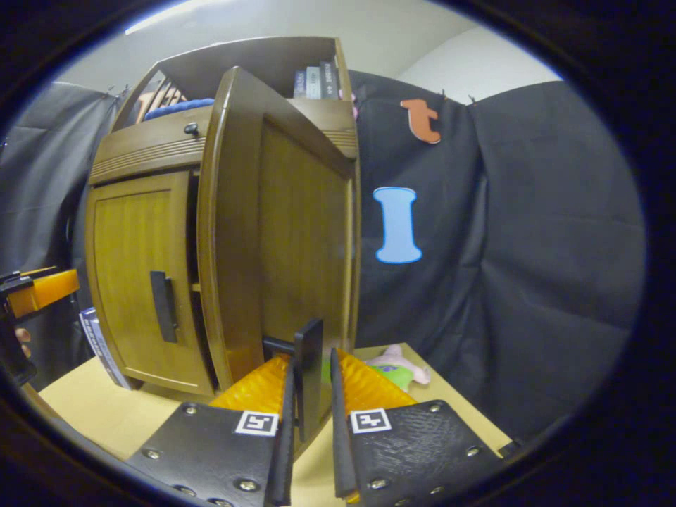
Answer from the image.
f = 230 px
[request] the spot at pixel <238, 108> vs the spot at pixel <448, 267>, which is further away
[reply] The spot at pixel <448, 267>.
[request] What depth would a depth sensor at the camera report for the spot at pixel <424, 347>?
[reply] About 0.905m.
[request] Find the depth of the spot at pixel <423, 181>.
[reply] About 0.818m.
[request] What's the camera depth reading for the spot at pixel <189, 360>?
[reply] About 0.324m.
[request] How far does the spot at pixel <373, 234> lie from the point of view of this shot?
[reply] About 0.789m.
